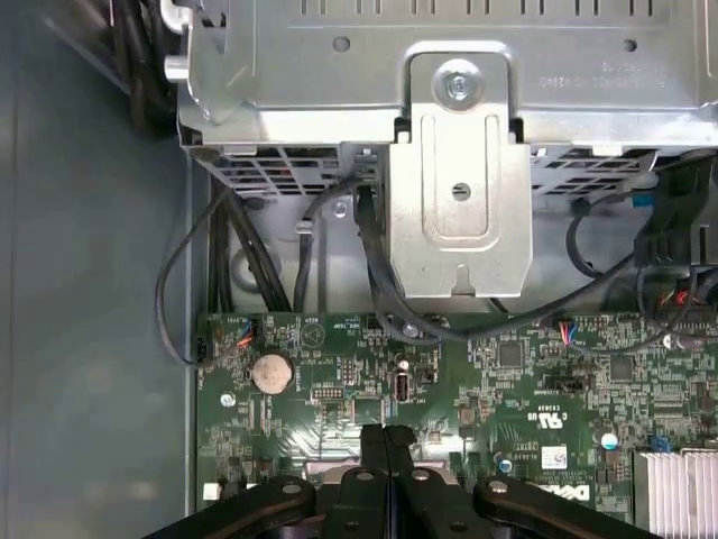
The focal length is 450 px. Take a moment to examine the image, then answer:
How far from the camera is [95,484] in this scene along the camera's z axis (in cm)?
14.5

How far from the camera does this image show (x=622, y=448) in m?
0.23

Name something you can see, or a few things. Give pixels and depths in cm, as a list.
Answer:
- green circuit board (505,393): 23.0 cm
- grey drive cage (460,191): 15.2 cm

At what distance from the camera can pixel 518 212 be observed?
150 mm

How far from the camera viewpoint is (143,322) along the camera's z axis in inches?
7.01

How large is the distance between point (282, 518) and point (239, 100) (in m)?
0.11

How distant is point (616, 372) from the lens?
23.0cm

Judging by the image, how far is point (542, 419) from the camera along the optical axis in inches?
9.02

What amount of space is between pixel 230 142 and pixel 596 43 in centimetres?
13.1

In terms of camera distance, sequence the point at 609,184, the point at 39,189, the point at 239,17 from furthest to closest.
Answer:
the point at 609,184, the point at 239,17, the point at 39,189

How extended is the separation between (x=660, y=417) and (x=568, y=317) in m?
0.07

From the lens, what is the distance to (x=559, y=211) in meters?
0.25

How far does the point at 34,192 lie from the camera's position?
4.76 inches

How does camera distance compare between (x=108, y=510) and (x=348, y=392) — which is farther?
(x=348, y=392)

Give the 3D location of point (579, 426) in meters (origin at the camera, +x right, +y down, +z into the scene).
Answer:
(0.116, 0.079, 0.229)

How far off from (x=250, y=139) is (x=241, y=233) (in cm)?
9.2

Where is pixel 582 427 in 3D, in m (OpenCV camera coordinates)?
(0.117, 0.079, 0.229)

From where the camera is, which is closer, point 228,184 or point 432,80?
point 432,80
